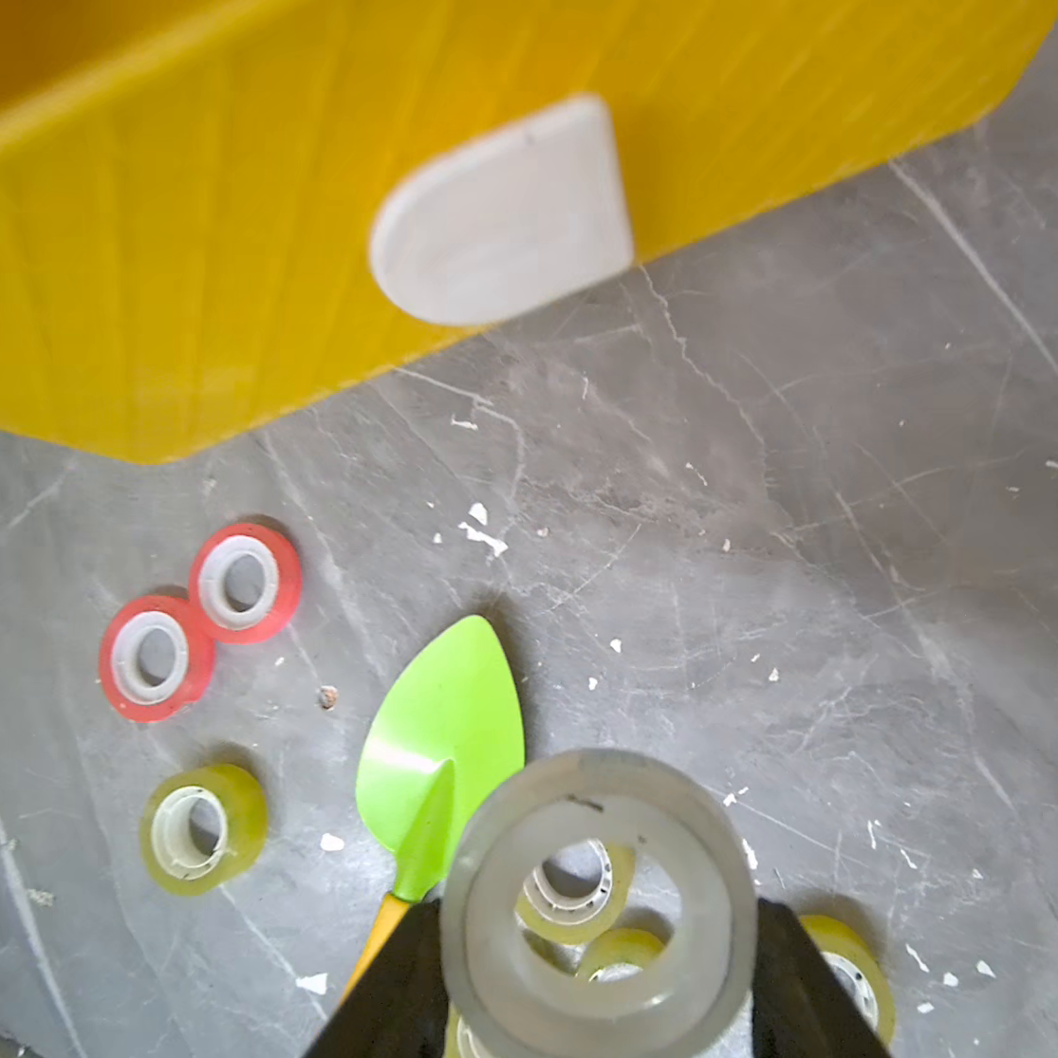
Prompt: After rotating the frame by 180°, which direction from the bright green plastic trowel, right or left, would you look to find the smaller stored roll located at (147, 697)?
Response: right

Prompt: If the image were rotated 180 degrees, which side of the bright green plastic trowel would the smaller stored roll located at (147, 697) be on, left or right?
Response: right

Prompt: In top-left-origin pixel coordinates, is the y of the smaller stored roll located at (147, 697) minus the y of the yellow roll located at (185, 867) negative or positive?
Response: negative

